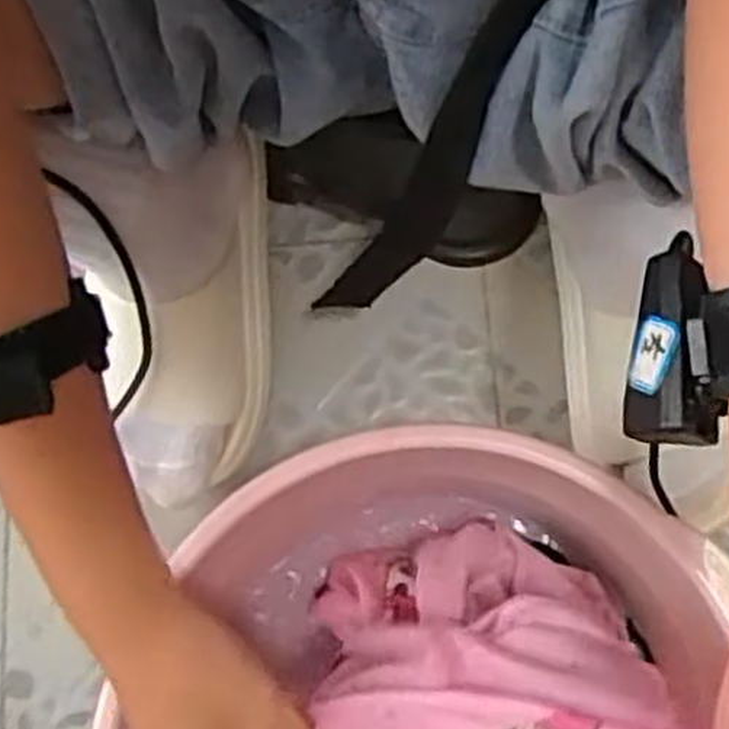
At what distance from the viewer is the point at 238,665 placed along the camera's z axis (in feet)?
1.337

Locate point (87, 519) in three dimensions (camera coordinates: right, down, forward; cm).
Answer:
(-9.6, 5.3, 37.1)

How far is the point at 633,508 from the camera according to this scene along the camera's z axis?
0.490 m

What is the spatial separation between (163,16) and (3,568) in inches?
14.77

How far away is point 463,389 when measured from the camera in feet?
2.082

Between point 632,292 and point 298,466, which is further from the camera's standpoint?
point 632,292

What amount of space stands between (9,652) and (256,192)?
30.0 cm

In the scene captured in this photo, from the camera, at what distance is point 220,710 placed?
40.7 centimetres

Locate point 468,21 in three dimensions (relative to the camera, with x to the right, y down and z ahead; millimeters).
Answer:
(41, -136, 385)

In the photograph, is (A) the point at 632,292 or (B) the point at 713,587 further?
(A) the point at 632,292

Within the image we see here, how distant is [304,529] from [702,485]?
227 millimetres

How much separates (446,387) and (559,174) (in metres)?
0.212

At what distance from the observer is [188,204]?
0.533 metres

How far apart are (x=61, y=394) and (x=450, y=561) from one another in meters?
0.234

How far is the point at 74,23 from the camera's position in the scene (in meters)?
0.382

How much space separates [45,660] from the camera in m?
0.618

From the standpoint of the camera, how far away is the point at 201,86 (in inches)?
16.10

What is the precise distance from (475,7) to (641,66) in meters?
0.069

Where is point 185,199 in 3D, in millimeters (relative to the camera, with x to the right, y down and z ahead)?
(-92, -87, 529)

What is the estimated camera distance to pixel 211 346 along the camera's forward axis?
0.575 meters
